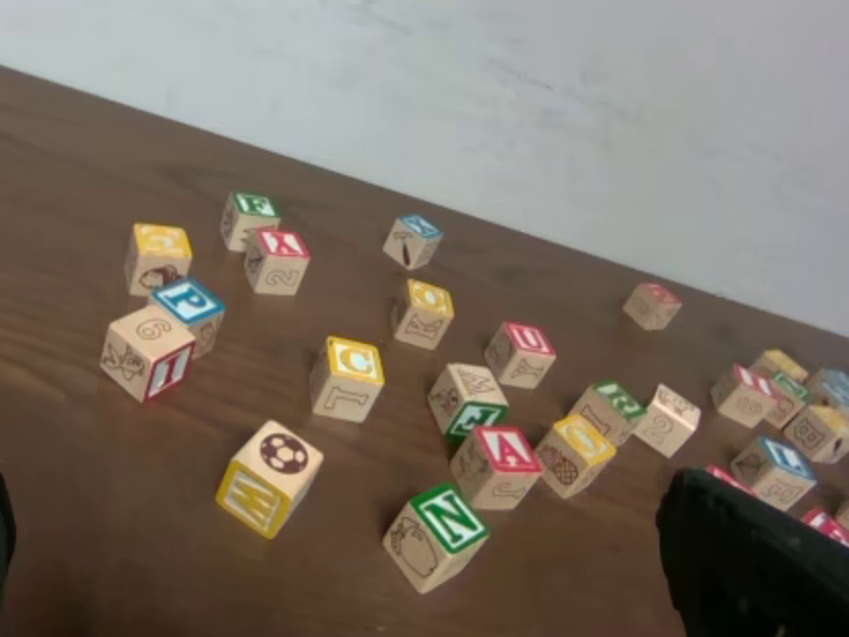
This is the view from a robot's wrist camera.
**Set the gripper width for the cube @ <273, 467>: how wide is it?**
Around 3.3 cm across.

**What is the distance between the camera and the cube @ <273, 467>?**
Maybe 27.1 cm.

